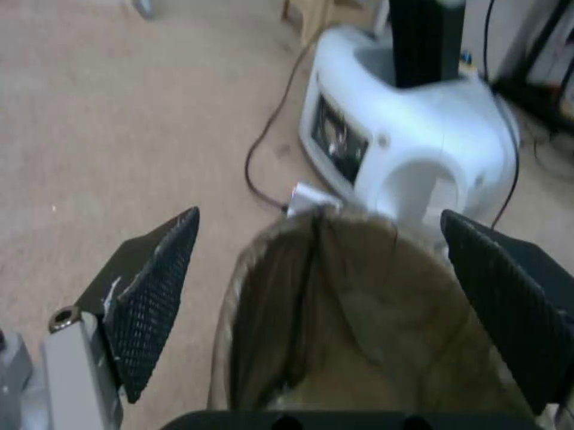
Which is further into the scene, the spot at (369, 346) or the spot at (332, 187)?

spot at (332, 187)

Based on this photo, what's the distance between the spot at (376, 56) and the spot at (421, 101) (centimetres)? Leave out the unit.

17.3

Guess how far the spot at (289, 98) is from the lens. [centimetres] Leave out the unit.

99.6

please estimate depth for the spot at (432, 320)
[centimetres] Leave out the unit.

30.6

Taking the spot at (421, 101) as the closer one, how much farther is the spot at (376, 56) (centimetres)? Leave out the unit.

11.1

